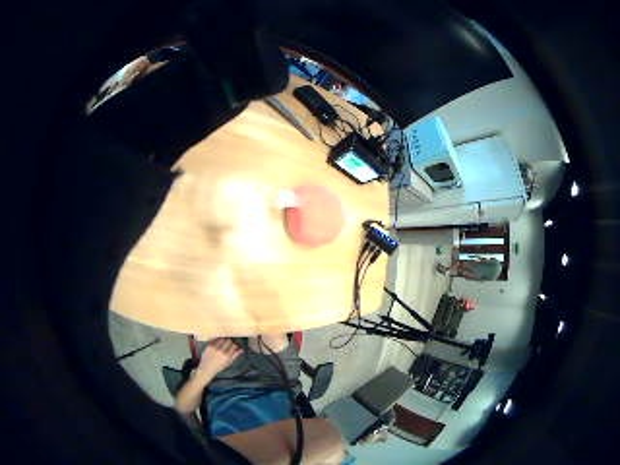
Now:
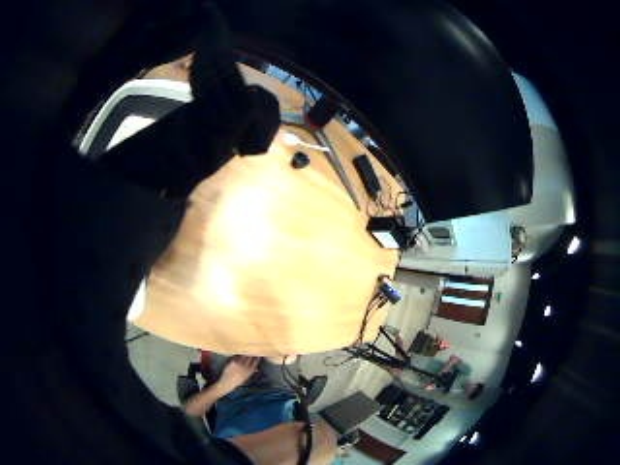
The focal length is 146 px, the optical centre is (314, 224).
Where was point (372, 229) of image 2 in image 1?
[335, 158]
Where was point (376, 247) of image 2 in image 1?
[350, 182]
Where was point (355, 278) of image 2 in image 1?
[323, 223]
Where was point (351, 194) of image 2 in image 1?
[295, 124]
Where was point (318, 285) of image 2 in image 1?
[261, 235]
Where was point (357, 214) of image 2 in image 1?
[312, 146]
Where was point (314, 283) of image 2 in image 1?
[254, 232]
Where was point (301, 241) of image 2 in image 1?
[225, 179]
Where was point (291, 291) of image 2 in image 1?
[221, 244]
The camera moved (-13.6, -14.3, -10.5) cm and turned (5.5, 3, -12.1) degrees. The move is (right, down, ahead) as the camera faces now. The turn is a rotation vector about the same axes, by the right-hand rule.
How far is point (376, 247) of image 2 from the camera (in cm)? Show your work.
In image 1: (350, 182)
Lens distortion: small
Without the rotation = (350, 182) rotated by (-5.5, -3, 12.1) degrees = (348, 204)
Shift in y = 204 - 247 = -43 px
Pixels from centre = 204 - 224 = -20 px
Depth = (focal length * move down - pixels from centre * move ahead) / shift = (146 * (-14.3) - (-20) * (-10.5)) / (-43) = (-2087.8 - 210) / (-43) = -2297.8 / (-43) = 53.4 cm
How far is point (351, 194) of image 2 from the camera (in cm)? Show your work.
In image 1: (295, 124)
Lens distortion: too large to triangulate
Estimated depth ≈ 45.5 cm
